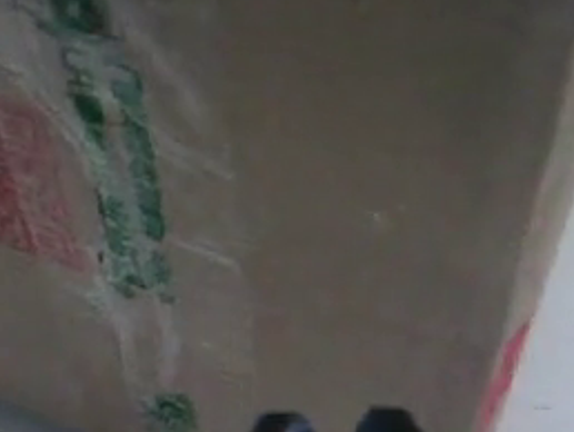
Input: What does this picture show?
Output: It is a blurry close-up of a brown, cardboard-like surface with green and red printed markings under what looks like clear tape or plastic, with two dark gripper tips at the bottom edge.
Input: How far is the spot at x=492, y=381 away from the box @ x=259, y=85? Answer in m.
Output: Around 0.072 meters.
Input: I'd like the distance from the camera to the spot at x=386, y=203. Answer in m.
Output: Depth: 0.171 meters.
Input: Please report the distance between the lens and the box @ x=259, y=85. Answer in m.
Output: About 0.163 meters from the camera.
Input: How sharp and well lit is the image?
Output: The image is blurry and rather dim.
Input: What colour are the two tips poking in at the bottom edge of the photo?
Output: They are black or very dark.
